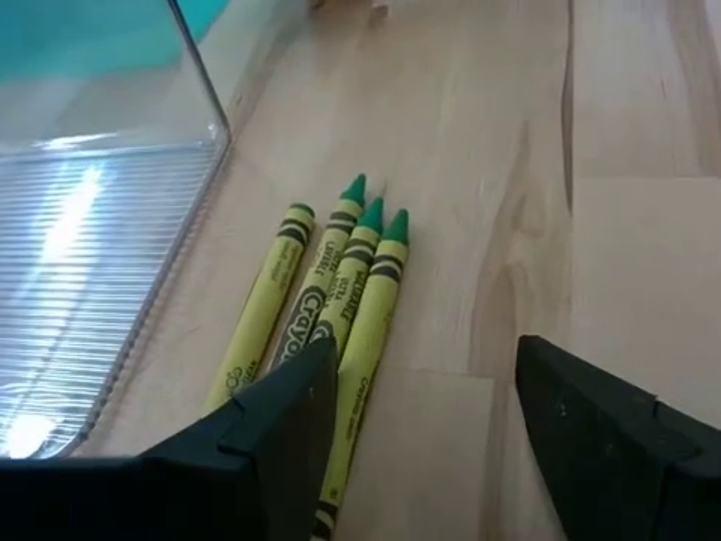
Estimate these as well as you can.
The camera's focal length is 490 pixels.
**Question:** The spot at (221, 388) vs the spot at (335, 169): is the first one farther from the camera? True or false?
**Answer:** False

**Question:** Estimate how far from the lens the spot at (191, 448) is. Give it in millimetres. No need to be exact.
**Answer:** 60 millimeters

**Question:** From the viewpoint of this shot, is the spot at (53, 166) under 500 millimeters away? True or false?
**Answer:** True

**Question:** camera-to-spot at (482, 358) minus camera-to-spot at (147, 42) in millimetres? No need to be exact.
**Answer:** -120 millimeters

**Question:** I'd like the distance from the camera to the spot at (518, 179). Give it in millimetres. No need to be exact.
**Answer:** 141 millimeters

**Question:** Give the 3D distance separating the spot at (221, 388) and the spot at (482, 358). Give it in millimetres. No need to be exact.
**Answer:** 64 millimeters

